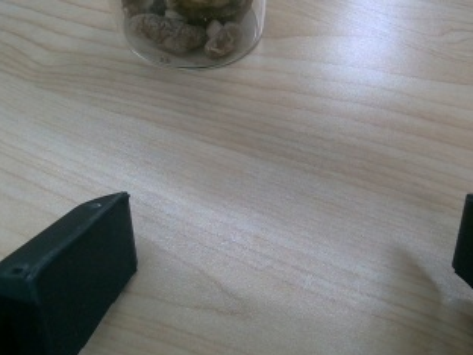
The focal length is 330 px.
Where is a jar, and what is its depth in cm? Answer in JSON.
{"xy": [182, 34], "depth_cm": 12.3}
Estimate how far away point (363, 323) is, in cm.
9.3
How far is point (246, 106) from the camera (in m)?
0.128
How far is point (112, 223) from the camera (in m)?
0.072
